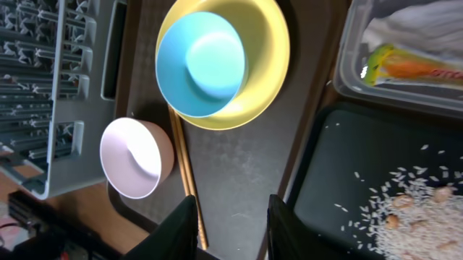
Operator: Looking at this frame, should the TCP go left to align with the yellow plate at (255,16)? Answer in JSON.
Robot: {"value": false}
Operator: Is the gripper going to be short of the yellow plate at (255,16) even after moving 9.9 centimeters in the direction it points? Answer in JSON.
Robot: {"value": true}
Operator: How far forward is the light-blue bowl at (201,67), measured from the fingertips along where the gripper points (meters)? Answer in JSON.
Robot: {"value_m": 0.253}
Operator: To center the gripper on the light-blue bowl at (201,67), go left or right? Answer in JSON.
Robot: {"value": "left"}
